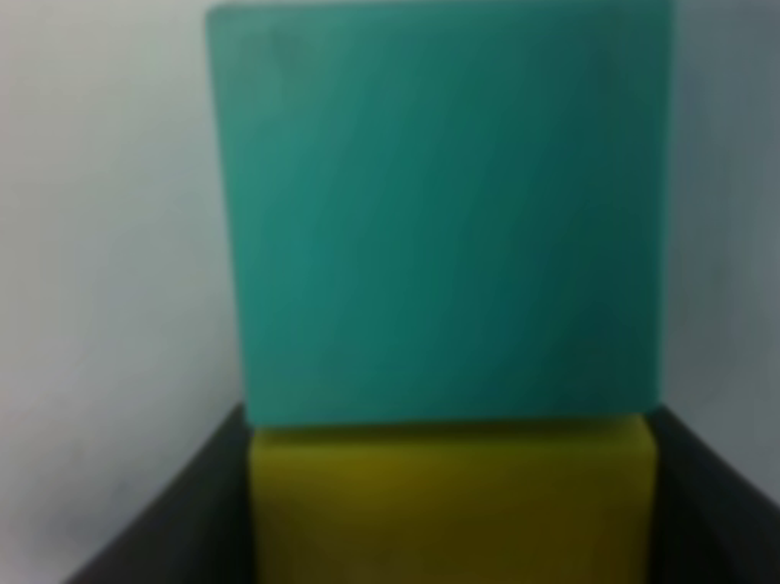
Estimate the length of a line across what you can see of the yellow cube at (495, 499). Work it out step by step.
Actual size: about 4.5 cm
Edges: (252, 499), (653, 499)
Size in pixels = 653 - 252 = 401 px
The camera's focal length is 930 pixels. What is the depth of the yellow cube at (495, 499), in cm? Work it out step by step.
Distance from the camera = focal length * actual size / size in pixels = 930 * 4.5 / 401 = 10.4 cm
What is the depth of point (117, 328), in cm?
13.3
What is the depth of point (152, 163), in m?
0.124
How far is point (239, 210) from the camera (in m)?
0.092
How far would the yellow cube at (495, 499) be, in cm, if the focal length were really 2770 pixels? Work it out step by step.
Distance from the camera = focal length * actual size / size in pixels = 2770 * 4.5 / 401 = 31.1 cm
